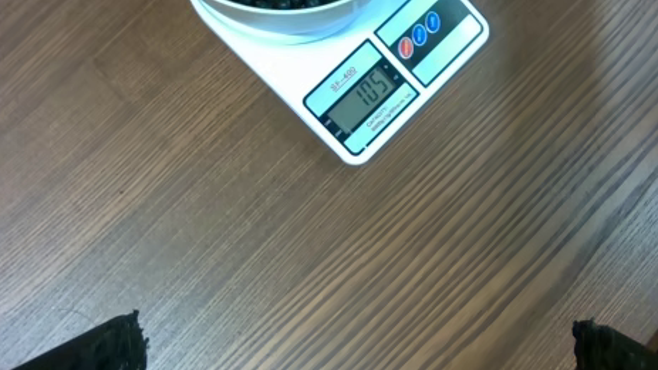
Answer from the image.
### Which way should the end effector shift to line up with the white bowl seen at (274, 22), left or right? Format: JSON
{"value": "left"}

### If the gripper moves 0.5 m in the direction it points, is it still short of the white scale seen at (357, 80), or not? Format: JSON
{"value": false}

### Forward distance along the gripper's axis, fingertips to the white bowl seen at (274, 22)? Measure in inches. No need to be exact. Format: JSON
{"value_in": 8}

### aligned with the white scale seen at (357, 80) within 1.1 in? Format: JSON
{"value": true}

